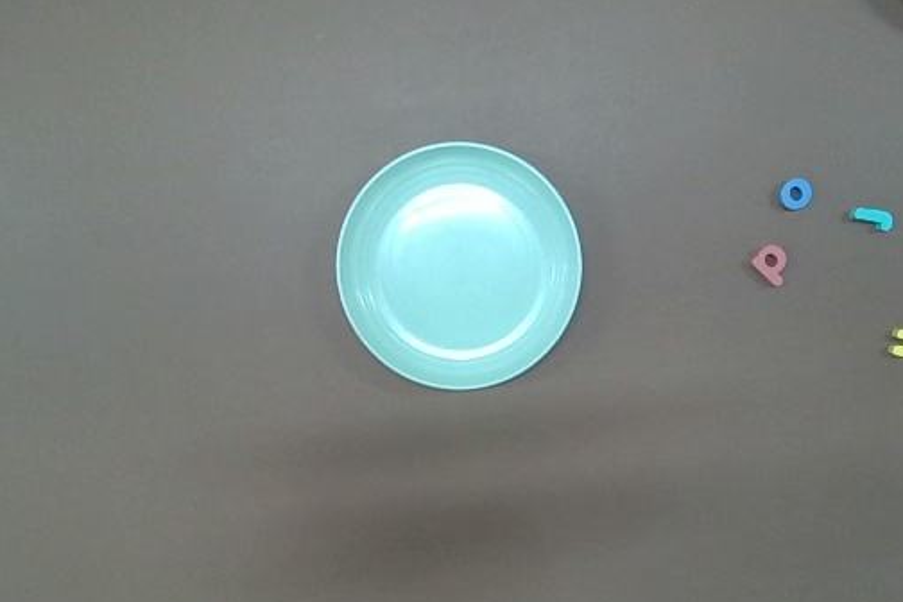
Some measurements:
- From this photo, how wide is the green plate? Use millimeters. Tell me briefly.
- It measures about 196 mm.
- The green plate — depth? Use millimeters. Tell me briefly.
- Roughly 575 mm from the viewpoint.
